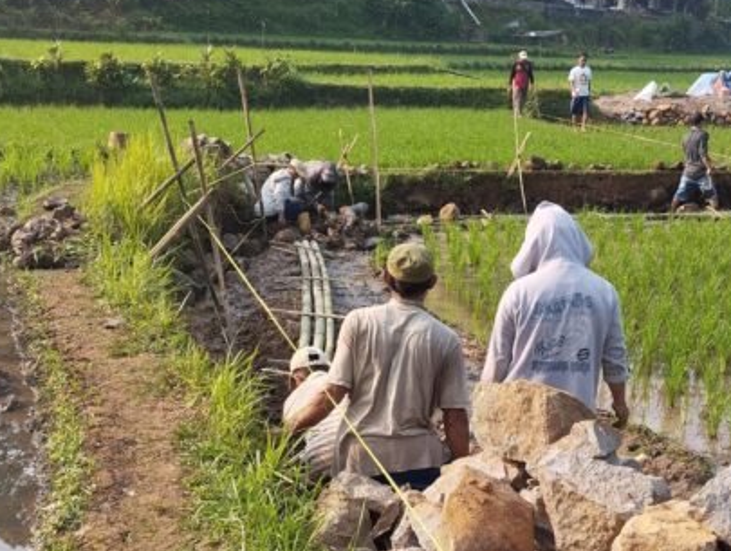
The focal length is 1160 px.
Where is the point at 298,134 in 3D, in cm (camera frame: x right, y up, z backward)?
(-92, 195, -1648)

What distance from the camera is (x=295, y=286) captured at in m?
9.34

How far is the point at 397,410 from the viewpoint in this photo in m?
4.04

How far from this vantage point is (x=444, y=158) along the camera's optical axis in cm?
1416

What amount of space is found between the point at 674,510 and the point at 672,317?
4748 mm

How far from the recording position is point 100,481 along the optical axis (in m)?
4.55

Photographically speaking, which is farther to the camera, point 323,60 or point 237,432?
point 323,60

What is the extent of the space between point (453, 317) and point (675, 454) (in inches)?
138

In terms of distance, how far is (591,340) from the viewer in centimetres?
417

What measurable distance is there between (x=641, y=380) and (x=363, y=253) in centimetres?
474

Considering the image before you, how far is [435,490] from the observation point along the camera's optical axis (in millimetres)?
3531

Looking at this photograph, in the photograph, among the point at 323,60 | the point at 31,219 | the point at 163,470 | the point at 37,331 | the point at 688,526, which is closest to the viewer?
the point at 688,526

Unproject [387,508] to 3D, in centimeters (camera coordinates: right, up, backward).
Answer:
(7, -79, -388)

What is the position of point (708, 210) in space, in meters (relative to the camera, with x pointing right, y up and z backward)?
(3.83, 0.72, -12.90)

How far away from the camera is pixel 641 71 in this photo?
33.9 meters

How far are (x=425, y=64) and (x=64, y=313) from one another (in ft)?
70.3

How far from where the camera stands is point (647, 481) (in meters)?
3.10

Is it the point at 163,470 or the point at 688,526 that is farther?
the point at 163,470

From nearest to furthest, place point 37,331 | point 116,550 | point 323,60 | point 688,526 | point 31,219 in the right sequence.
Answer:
point 688,526
point 116,550
point 37,331
point 31,219
point 323,60

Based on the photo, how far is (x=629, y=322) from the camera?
25.6ft

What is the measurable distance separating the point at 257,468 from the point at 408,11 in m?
34.5

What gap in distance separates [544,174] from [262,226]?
390cm

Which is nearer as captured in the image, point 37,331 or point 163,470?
point 163,470
